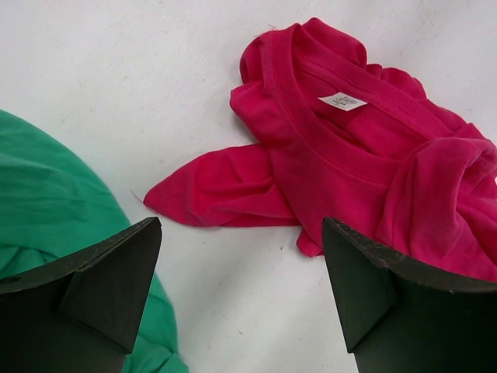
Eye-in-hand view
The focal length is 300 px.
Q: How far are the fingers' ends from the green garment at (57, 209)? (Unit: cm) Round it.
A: Around 23 centimeters.
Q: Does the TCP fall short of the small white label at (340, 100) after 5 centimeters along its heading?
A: Yes.
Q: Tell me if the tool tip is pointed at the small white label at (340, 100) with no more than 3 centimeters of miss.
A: No.
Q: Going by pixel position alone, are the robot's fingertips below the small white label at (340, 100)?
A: Yes.
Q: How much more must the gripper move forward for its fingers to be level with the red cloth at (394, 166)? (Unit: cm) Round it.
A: Around 7 centimeters.
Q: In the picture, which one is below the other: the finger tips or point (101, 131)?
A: The finger tips.
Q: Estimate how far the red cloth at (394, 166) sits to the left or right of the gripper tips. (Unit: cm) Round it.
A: 11 centimeters to the right.
